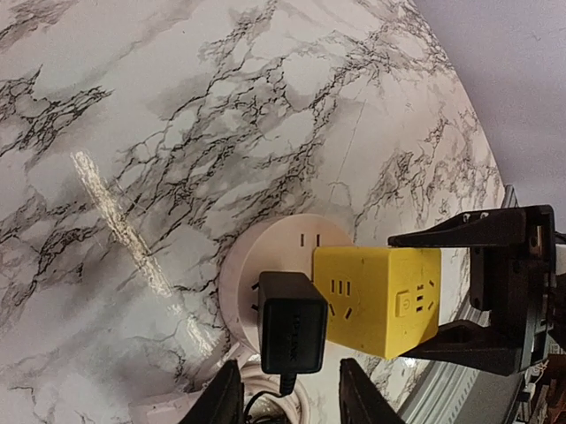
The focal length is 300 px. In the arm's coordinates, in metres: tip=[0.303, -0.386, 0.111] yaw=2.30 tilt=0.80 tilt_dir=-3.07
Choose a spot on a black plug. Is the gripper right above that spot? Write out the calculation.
Black plug: at (294, 308)
Going straight down, the gripper lands at: (258, 355)
Error right in the image ≈ 0.013 m
Error up in the image ≈ 0.021 m
Image right, in the arm's axes = (cos(yaw), sin(yaw)) = (cos(2.30), sin(2.30)) = (-0.666, 0.746)
Image up, in the arm's axes = (-sin(yaw), cos(yaw)) = (-0.746, -0.666)
Move = error right * image right + error up * image up = 0.013 * (-0.666, 0.746) + 0.021 * (-0.746, -0.666) = (-0.024, -0.004) m
Goal = tip + move = (0.303, -0.386) + (-0.024, -0.004) = (0.279, -0.390) m
Distance to move = sqrt((-0.024)^2 + (-0.004)^2) = 0.024 m
Lined up (within 0.02 m)? 0.024 >= 0.02, so no
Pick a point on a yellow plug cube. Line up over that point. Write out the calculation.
Yellow plug cube: at (380, 291)
Going straight down, the gripper lands at: (258, 355)
Error right in the image ≈ 0.063 m
Error up in the image ≈ 0.024 m
Image right, in the arm's axes = (cos(yaw), sin(yaw)) = (cos(2.30), sin(2.30)) = (-0.666, 0.746)
Image up, in the arm's axes = (-sin(yaw), cos(yaw)) = (-0.746, -0.666)
Move = error right * image right + error up * image up = 0.063 * (-0.666, 0.746) + 0.024 * (-0.746, -0.666) = (-0.060, 0.031) m
Goal = tip + move = (0.303, -0.386) + (-0.060, 0.031) = (0.243, -0.355) m
Distance to move = sqrt((-0.060)^2 + 0.031^2) = 0.068 m
Lined up before moving (within 0.02 m)? 0.068 >= 0.02, so no
